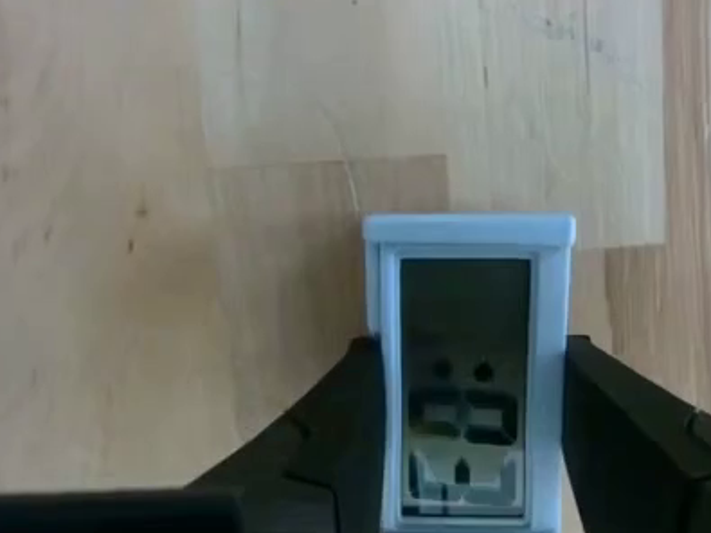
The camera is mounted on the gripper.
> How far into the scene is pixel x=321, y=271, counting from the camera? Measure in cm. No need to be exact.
12 centimetres.
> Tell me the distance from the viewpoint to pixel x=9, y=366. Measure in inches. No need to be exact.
5 inches.
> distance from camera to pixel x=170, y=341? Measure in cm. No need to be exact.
12 centimetres.
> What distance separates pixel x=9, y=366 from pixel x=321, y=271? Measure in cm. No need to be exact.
6 centimetres.
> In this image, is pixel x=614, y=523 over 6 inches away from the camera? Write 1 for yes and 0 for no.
0
